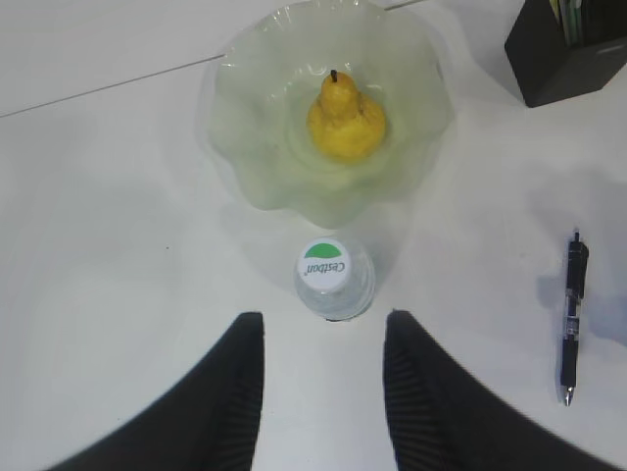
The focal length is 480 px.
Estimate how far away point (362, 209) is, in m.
0.42
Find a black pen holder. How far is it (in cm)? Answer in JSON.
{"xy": [554, 71], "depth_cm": 40.5}
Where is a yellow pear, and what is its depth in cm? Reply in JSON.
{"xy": [345, 118], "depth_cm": 41.2}
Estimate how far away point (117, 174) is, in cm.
50.3
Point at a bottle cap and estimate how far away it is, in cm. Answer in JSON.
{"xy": [325, 259], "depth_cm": 27.9}
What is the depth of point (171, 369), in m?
0.45
